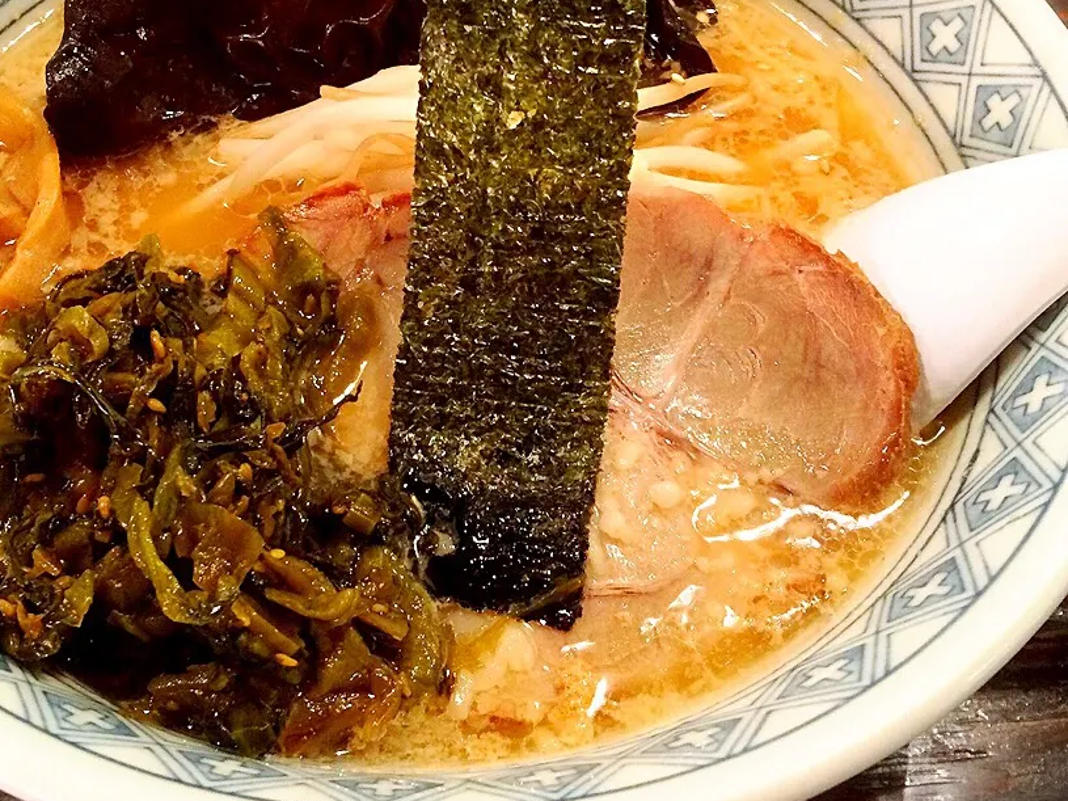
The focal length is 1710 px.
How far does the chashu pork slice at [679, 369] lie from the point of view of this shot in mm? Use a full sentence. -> From where the picture was taken, the chashu pork slice at [679, 369] is about 283 millimetres away.
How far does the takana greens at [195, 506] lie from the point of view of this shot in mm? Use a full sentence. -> From where the picture was taken, the takana greens at [195, 506] are about 245 millimetres away.
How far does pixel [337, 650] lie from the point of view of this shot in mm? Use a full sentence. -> From where the picture was taken, pixel [337, 650] is about 248 millimetres away.
